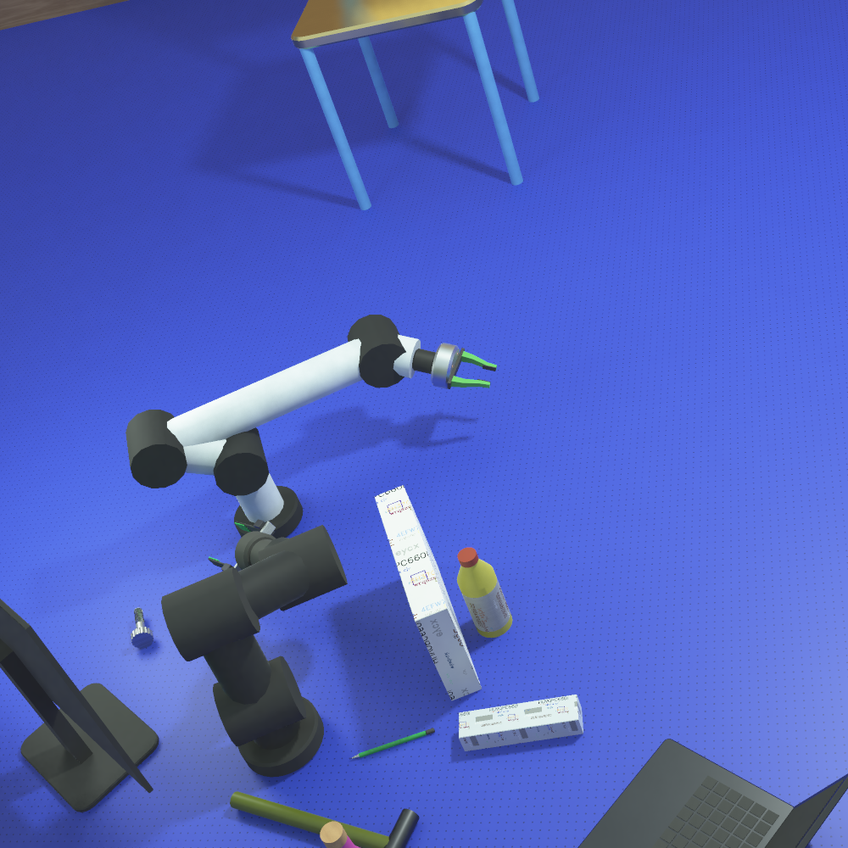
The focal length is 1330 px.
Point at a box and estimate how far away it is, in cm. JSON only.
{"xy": [427, 594], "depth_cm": 194.0}
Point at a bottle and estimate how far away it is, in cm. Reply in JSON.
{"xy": [482, 594], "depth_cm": 203.5}
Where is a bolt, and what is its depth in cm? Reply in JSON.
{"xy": [141, 632], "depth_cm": 229.1}
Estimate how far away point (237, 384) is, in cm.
282.0
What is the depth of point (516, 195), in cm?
305.3
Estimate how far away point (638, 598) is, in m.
2.07
